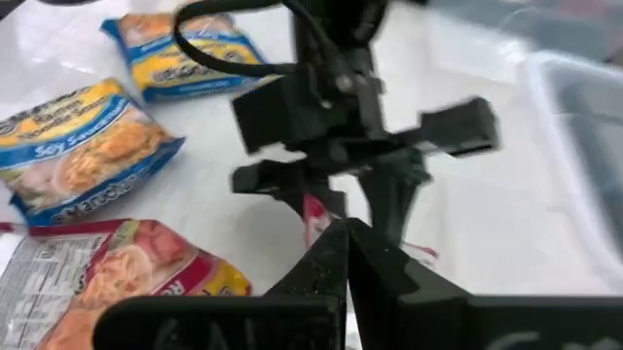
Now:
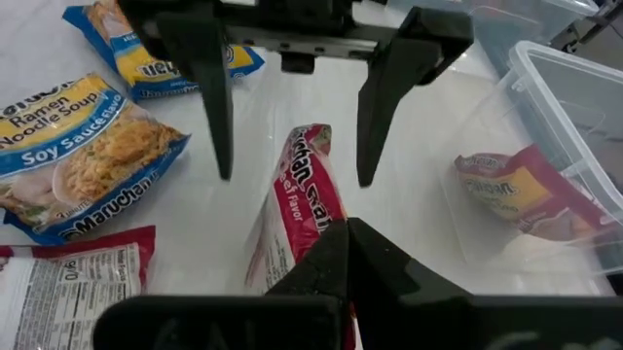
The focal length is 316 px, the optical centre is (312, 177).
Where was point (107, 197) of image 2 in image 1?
[94, 190]
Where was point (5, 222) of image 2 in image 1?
[10, 202]
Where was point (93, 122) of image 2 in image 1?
[97, 122]
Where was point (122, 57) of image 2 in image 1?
[137, 65]
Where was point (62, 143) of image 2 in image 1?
[68, 140]
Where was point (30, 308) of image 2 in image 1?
[7, 279]
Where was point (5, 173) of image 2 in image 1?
[19, 163]
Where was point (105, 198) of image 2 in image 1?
[92, 191]
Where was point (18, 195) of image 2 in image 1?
[23, 182]
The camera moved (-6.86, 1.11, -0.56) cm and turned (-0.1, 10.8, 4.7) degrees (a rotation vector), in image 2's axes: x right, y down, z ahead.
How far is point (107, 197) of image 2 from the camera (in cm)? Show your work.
In image 1: (94, 190)
Lens distortion: small
Without the rotation = (94, 190) rotated by (0.1, -10.8, -4.7) degrees = (-6, 215)
Disparity in x = -6 - 107 = -113 px
Pixels from centre = -6 - 312 = -318 px
Depth = (focal length × move right - pixels from centre × move ahead) / disparity = (316 × (-6.86) - (-318) × (-0.56)) / (-113) = (-2167.76 - 178.08) / (-113) = -2345.84 / (-113) = 20.8 cm
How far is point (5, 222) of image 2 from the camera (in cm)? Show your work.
In image 1: (10, 202)
Lens distortion: small
Without the rotation = (10, 202) rotated by (0.1, -10.8, -4.7) degrees = (-127, 241)
Disparity in x = -127 - 5 = -132 px
Pixels from centre = -127 - 312 = -439 px
Depth = (focal length × move right - pixels from centre × move ahead) / disparity = (316 × (-6.86) - (-439) × (-0.56)) / (-132) = (-2167.76 - 245.84) / (-132) = -2413.6 / (-132) = 18.3 cm
